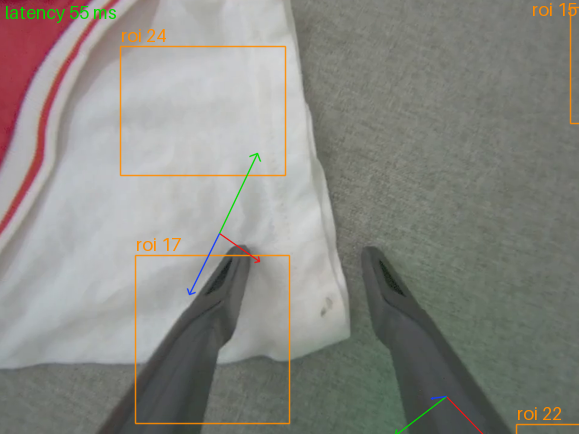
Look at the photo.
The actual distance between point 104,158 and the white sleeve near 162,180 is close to 2 centimetres.
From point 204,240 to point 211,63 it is 6 centimetres.
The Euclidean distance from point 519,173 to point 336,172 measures 7 centimetres.
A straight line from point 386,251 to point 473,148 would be 5 centimetres long.
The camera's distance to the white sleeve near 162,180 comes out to 10 centimetres.
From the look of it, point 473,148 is 11 centimetres from the camera.
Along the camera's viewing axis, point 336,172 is 11 centimetres out.
